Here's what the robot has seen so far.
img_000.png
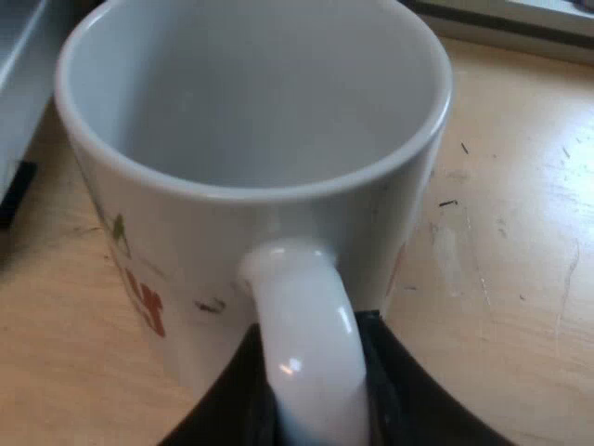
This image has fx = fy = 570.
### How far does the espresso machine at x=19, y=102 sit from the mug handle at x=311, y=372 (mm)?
210

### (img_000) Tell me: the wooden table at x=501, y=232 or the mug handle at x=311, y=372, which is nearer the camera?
mug handle

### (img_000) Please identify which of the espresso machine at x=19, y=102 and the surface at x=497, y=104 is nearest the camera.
espresso machine at x=19, y=102

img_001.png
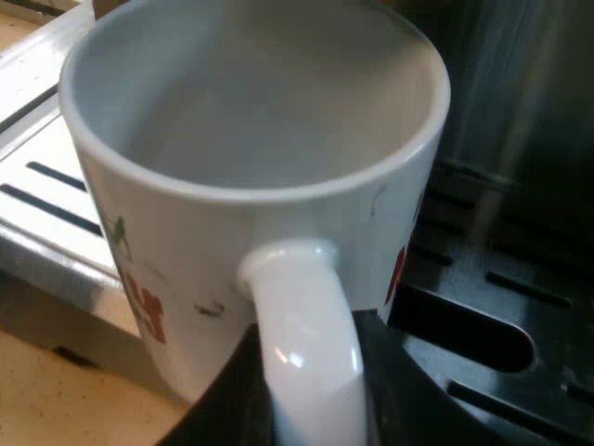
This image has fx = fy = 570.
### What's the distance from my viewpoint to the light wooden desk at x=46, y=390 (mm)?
238

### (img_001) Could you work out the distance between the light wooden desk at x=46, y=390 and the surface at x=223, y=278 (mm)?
162

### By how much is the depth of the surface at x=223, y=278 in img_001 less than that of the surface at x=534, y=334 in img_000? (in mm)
131

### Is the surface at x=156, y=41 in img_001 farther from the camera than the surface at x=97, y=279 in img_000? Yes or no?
no

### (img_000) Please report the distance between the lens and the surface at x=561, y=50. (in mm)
333

